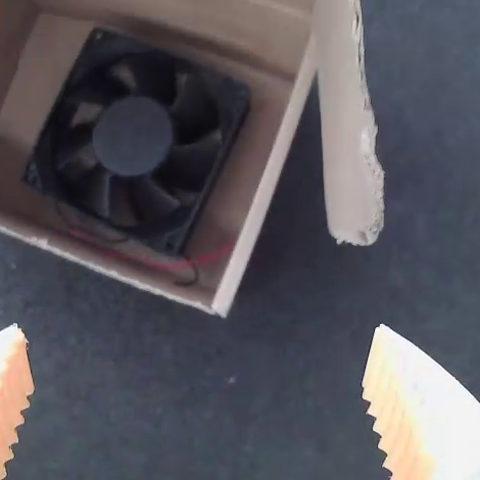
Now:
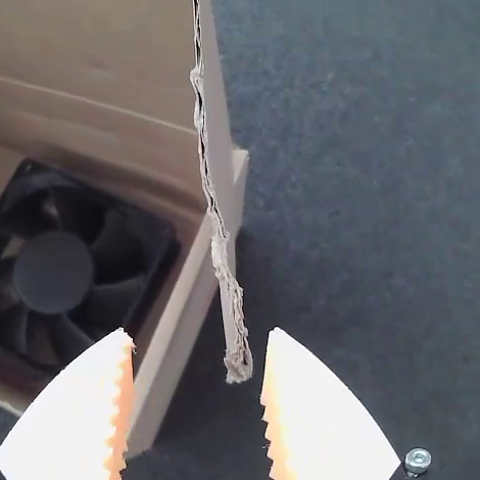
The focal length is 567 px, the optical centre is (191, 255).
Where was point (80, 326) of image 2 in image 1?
[162, 187]
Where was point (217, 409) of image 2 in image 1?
[293, 260]
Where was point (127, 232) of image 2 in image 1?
[203, 94]
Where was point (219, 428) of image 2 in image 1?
[296, 278]
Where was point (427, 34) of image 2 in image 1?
out of view
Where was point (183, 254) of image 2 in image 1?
[254, 112]
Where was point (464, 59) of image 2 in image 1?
out of view
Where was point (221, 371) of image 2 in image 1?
[296, 223]
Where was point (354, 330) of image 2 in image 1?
[415, 186]
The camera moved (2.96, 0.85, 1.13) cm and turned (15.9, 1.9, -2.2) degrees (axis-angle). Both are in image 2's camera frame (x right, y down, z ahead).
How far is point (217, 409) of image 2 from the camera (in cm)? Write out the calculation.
Match in image 1: (293, 260)
Lens distortion: too large to triangulate
Estimated depth ≈ 27.2 cm
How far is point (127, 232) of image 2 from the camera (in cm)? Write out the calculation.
Match in image 1: (203, 94)
Lens distortion: too large to triangulate
Estimated depth ≈ 27.3 cm
